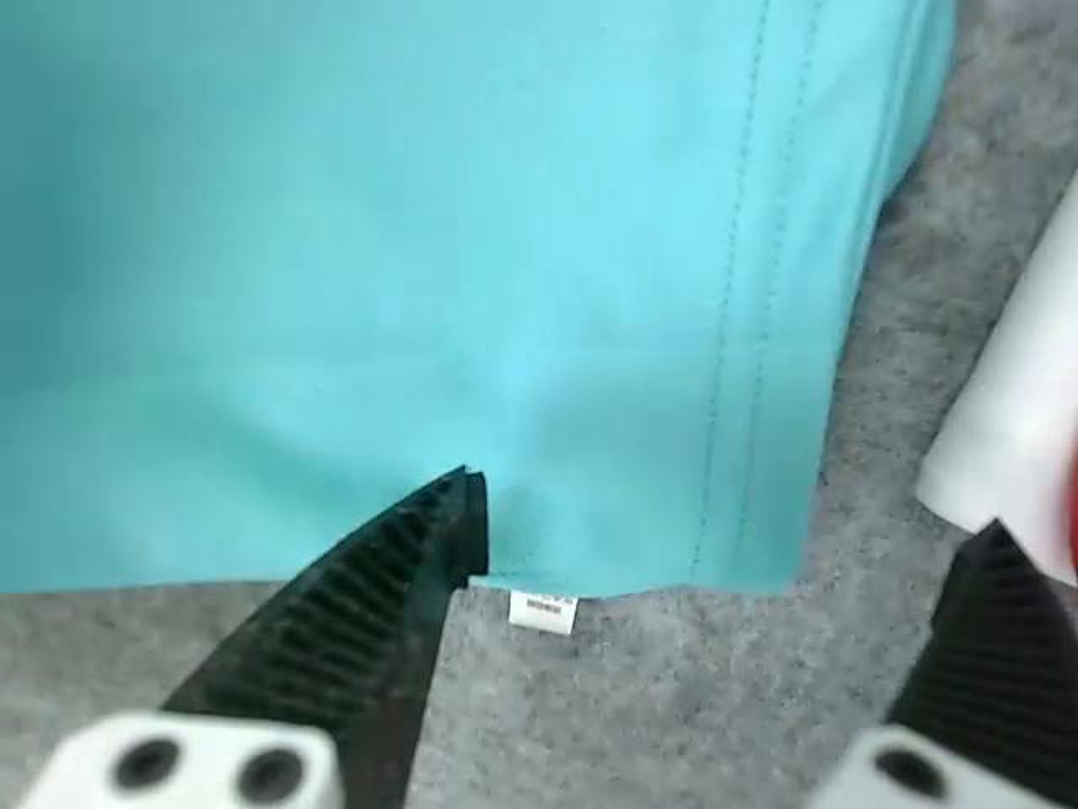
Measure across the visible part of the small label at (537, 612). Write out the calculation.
Real span ≈ 1.4 cm
Edges: (509, 609), (574, 617)
Apparent span = √((574 − 509)² + (617 − 609)²) = 65 px
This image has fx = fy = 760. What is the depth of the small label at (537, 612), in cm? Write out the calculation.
Depth = focal length × real span / apparent span = 760 × 1.4 / 65 = 16.4 cm
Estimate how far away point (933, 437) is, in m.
0.154
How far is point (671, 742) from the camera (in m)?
0.179
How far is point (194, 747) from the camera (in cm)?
7.4
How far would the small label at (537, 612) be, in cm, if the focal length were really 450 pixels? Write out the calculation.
Depth = focal length × real span / apparent span = 450 × 1.4 / 65 = 9.7 cm
